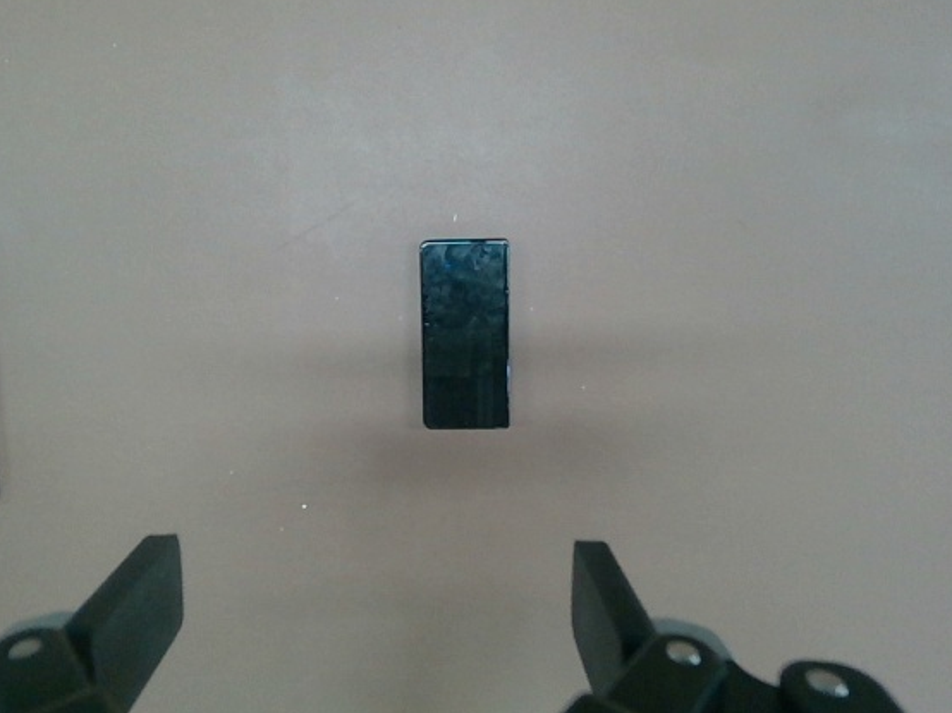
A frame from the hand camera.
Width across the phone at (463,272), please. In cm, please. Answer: 6.9
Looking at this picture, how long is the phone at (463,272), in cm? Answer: 15.6
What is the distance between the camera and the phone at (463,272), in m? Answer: 0.545
